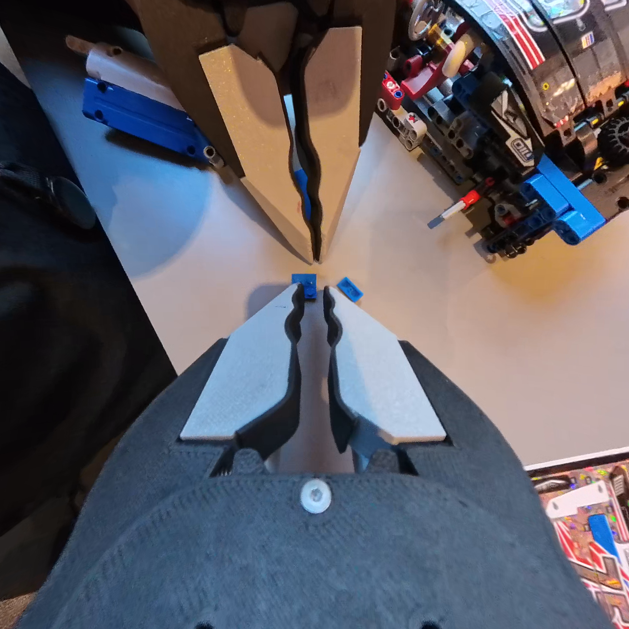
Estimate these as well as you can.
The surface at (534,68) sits 114 millimetres from the camera.
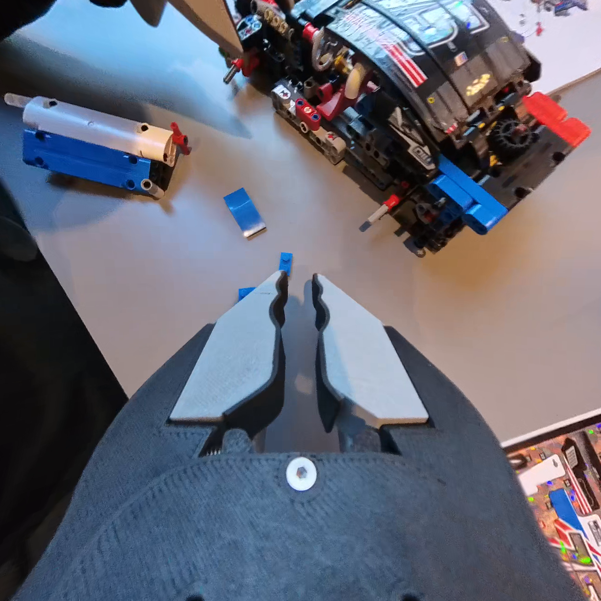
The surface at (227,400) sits 68 millimetres from the camera.
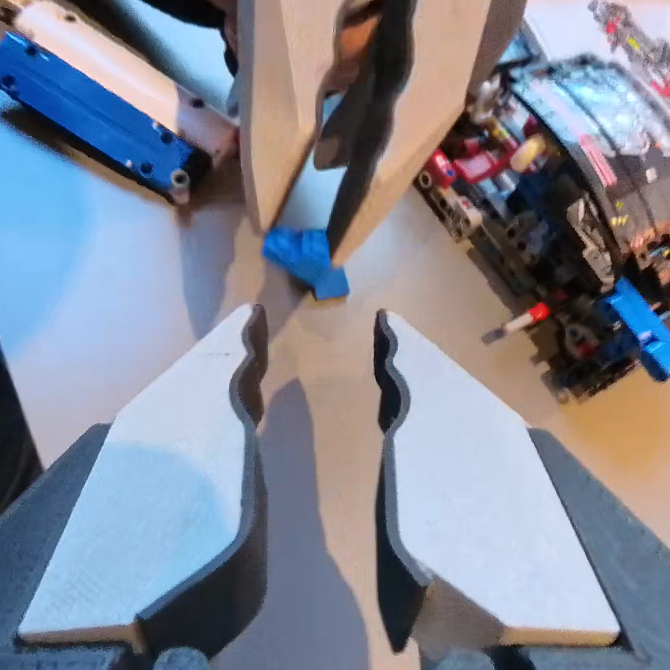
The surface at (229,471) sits 83 millimetres from the camera.
